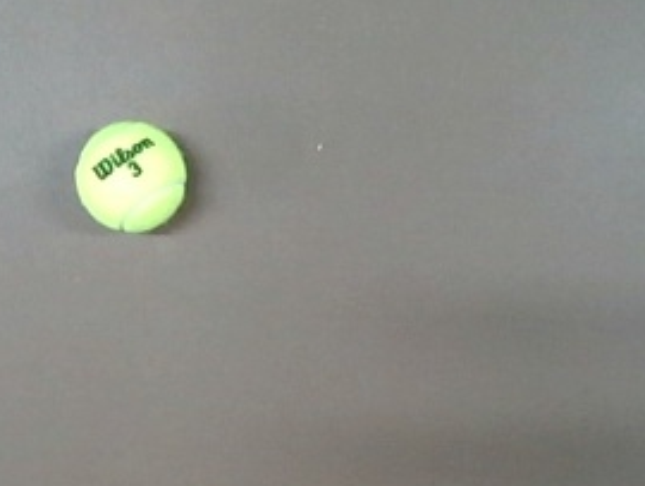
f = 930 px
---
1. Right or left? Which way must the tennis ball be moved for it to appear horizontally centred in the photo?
Right
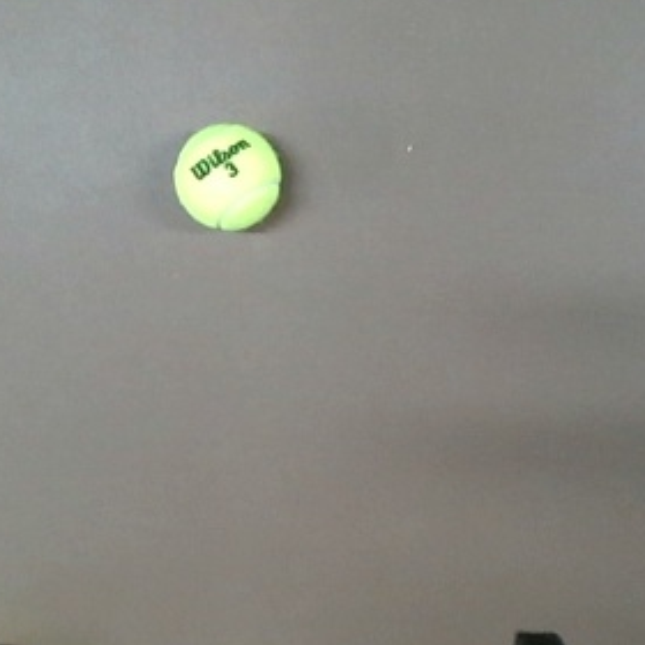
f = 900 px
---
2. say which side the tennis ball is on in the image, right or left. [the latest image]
Left
